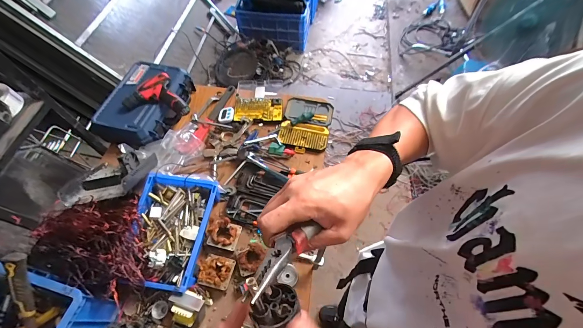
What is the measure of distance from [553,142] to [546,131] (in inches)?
0.53

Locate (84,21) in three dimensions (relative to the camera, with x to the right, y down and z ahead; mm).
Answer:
(-1194, -825, 1557)

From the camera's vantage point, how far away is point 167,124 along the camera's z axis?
1.02 meters

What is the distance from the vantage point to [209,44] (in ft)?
7.81

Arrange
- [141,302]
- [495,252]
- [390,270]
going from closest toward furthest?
1. [495,252]
2. [390,270]
3. [141,302]

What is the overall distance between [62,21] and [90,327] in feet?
5.24

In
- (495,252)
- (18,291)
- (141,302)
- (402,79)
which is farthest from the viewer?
(402,79)

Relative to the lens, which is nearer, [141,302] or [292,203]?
[292,203]

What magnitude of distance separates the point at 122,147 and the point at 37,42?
1103 millimetres

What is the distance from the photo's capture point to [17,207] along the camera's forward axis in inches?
41.53

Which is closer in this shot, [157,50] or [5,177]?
[5,177]

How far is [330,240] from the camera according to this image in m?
0.26

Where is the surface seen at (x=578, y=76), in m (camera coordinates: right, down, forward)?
(0.242, -0.074, 0.227)

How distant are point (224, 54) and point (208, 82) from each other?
38.1cm

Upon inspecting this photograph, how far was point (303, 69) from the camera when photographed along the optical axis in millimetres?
2561

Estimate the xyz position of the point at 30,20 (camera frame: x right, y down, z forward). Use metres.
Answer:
(-1.288, -0.705, 1.329)

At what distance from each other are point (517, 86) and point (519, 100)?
1.9 centimetres

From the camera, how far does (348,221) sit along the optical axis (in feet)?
0.83

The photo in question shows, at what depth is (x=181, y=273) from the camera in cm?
70.5

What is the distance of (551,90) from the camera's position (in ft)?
0.80

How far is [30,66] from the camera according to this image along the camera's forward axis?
1.54m

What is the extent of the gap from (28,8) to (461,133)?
1949mm

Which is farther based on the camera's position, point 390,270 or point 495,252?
point 390,270
